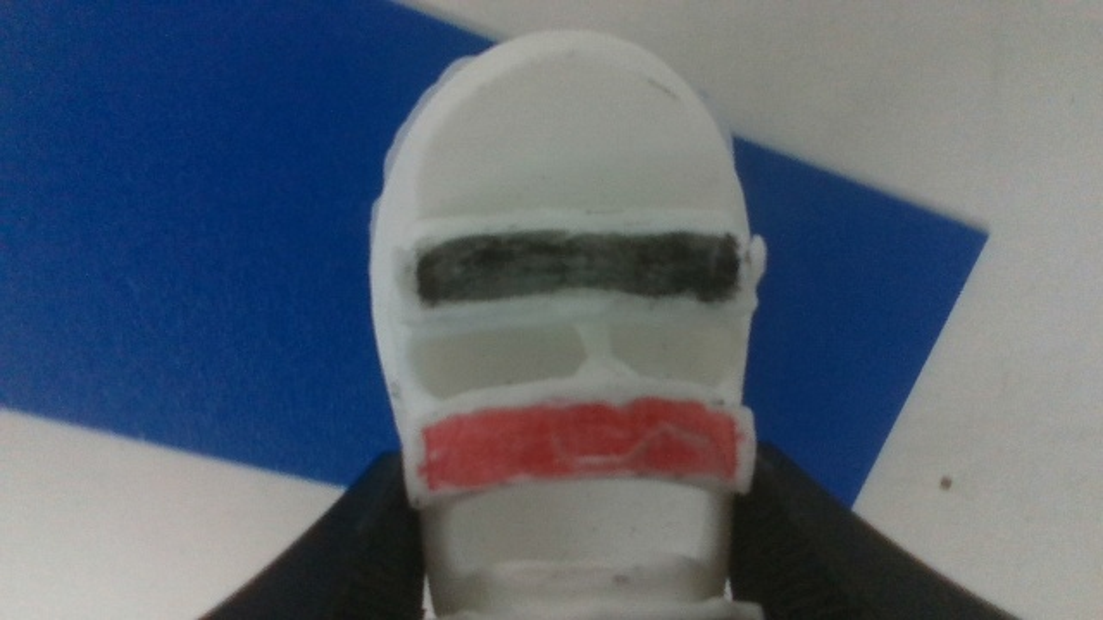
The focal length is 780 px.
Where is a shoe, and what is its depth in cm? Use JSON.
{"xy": [569, 328], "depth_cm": 10.2}
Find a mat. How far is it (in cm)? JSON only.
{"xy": [190, 241], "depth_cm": 14.9}
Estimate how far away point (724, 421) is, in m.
0.17
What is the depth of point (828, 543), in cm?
8.6
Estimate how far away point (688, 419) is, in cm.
10.5
